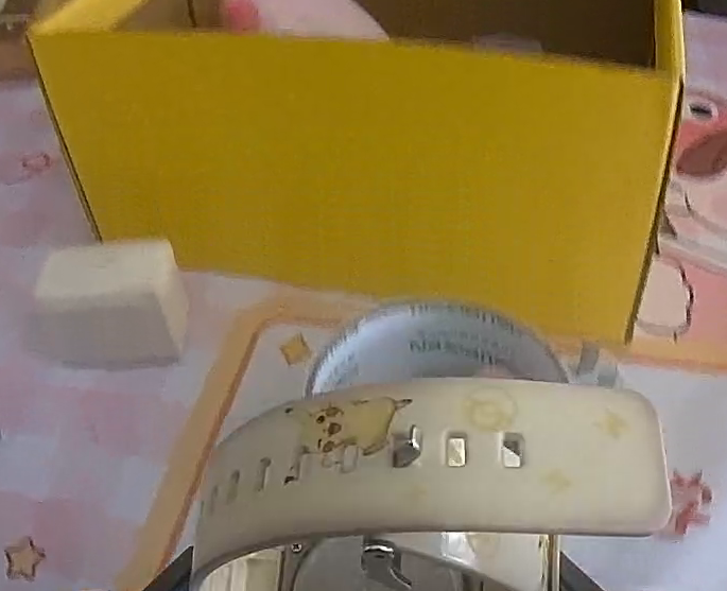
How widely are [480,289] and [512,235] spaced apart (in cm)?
3.2

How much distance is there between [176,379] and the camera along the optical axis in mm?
302

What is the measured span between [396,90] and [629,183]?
0.263 ft

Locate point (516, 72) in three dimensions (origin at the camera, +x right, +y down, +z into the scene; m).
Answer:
(0.046, -0.068, 0.230)

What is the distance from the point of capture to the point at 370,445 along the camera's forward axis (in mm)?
87

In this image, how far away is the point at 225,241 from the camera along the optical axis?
0.33 m

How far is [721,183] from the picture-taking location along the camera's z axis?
0.37m

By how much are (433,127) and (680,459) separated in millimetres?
142

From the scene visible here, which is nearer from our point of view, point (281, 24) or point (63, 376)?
point (63, 376)

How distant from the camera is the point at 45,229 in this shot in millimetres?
380

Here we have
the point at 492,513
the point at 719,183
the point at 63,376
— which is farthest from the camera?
the point at 719,183

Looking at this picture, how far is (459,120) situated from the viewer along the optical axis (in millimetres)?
249

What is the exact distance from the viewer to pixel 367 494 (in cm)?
8.3

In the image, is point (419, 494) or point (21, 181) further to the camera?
point (21, 181)

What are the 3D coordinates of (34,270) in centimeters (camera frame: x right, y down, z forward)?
(-15.7, -1.5, 35.8)

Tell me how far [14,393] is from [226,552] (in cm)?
24.5

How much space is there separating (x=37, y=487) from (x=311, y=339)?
0.12m

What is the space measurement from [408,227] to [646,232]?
0.280 feet

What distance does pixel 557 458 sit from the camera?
83 millimetres

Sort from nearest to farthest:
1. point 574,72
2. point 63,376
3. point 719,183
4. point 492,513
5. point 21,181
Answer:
point 492,513, point 574,72, point 63,376, point 719,183, point 21,181

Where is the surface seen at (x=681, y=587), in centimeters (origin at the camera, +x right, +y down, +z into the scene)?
(10.1, 9.0, 22.4)

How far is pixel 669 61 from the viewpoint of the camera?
0.755 feet
